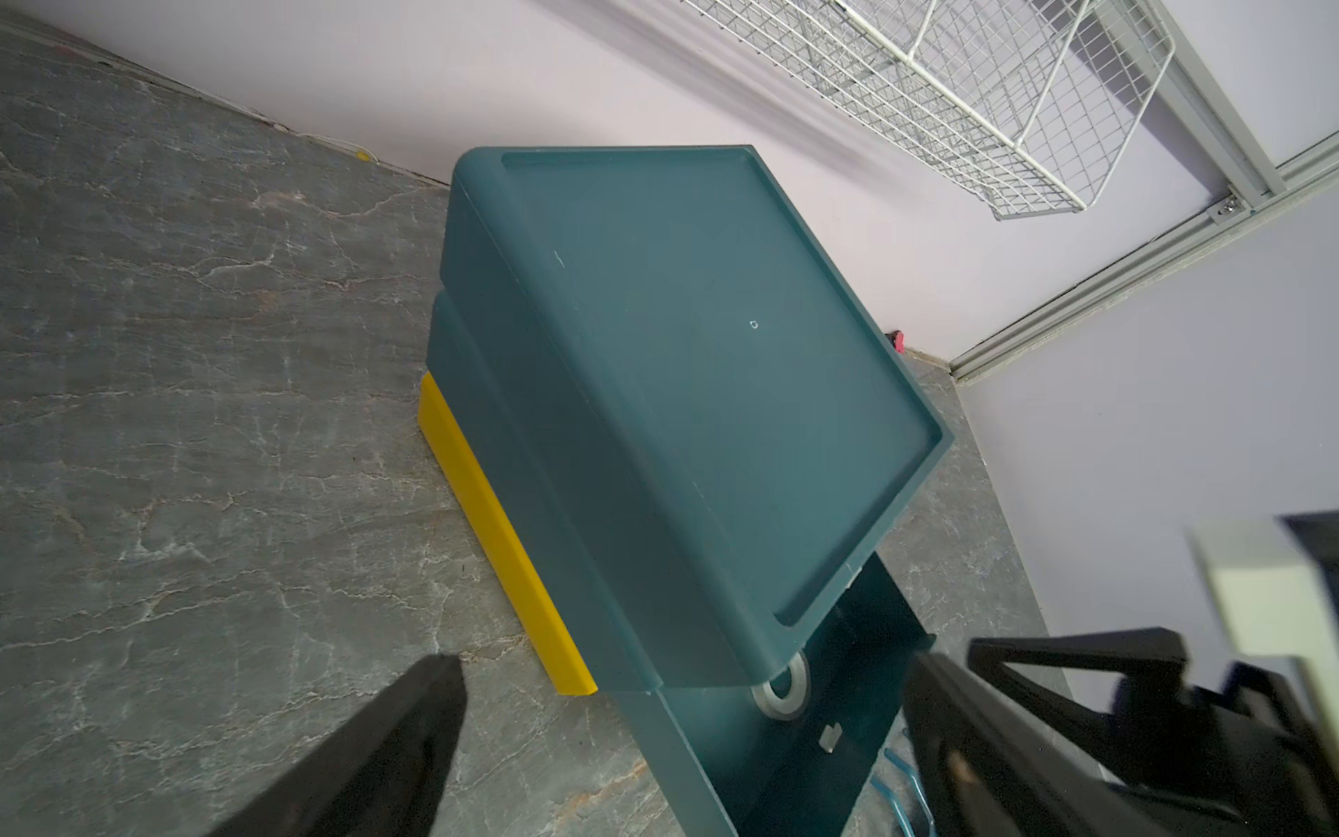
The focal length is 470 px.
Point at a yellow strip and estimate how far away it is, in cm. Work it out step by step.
Location: (485, 515)
Edges: (420, 391), (580, 694)
Size in the image = sqrt((580 - 420)**2 + (694 - 391)**2) = 343 px
Real size ~ 19.7 cm
Depth = focal length * real size / size in the image = 470 * 19.7 / 343 = 27.0 cm
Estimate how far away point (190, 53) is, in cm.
35.0
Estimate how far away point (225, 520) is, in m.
0.268
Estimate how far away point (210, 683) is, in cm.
23.9
